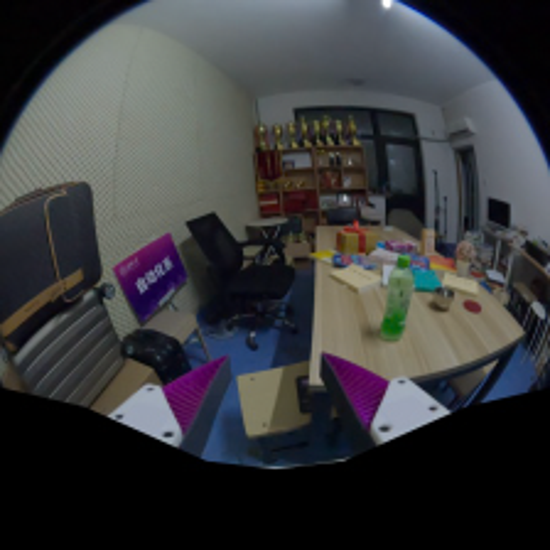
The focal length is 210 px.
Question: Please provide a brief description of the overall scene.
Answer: The photo shows an indoor room with a blue floor, pale walls and a wooden table covered with assorted items. Chairs stand to the left of the table, and a shelving unit is visible against the back wall. Two gripper fingers with purple inner surfaces extend into the lower part of the view.

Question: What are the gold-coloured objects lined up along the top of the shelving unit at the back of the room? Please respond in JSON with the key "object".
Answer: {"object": "trophies"}

Question: Please tell me the depth of the purple panel at [151, 276] as seen from the camera. [cm]
Answer: 124.8 centimetres

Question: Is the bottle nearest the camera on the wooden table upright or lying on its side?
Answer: Upright

Question: From where this photo was taken, how far away is the green plastic bottle at [396, 303]? [cm]
Answer: 43.7 centimetres

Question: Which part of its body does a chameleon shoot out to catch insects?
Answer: Its tongue

